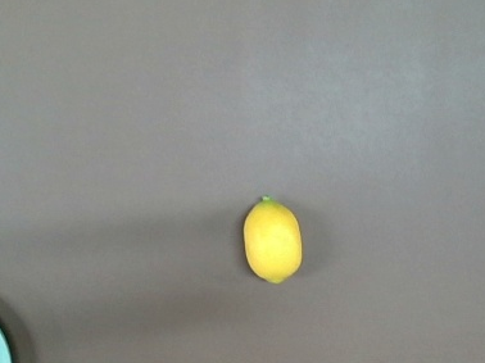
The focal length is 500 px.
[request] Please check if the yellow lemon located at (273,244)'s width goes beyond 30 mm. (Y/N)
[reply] Y.
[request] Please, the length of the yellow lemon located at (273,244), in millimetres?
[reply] It measures roughly 92 mm.
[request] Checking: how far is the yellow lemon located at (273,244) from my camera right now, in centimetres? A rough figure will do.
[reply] I'd estimate 50 cm.
